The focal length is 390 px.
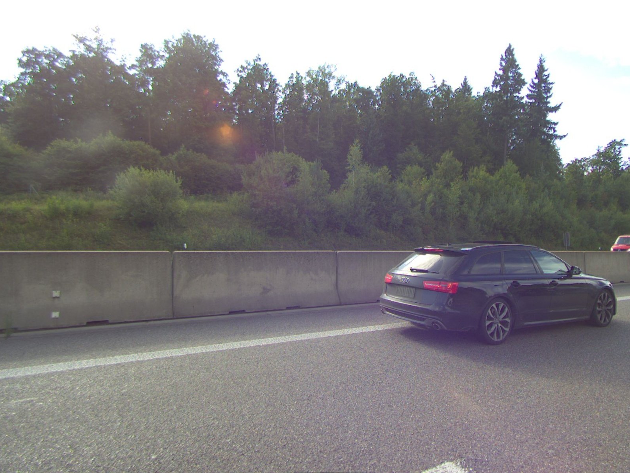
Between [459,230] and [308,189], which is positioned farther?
[459,230]

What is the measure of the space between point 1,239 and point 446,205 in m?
37.1

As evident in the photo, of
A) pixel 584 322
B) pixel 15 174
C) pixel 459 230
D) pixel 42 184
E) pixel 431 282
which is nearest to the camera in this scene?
pixel 431 282

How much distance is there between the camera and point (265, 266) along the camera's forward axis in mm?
8049

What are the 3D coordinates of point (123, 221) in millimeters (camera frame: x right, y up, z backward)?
(-13294, 998, -27594)

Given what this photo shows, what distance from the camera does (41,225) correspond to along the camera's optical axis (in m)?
25.0

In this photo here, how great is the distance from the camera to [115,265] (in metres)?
6.82

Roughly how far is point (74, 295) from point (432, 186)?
129ft

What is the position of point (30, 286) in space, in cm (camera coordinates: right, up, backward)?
(-443, -76, -626)

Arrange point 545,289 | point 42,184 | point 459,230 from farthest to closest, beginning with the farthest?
point 459,230 > point 42,184 > point 545,289

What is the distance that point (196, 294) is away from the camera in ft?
24.2

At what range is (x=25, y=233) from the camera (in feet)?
77.6

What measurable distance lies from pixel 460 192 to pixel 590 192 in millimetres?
41726

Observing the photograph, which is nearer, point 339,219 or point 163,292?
point 163,292

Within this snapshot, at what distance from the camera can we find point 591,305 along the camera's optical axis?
6814 millimetres

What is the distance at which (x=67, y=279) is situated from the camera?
21.3ft

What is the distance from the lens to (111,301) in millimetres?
6764

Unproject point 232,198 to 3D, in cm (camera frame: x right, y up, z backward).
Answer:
(-720, 318, -3429)

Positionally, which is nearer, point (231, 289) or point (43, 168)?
point (231, 289)

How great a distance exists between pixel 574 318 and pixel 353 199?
28376mm

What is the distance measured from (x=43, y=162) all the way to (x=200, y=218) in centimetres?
1565

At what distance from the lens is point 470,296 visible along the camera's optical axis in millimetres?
5278

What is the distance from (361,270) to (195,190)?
32.9m
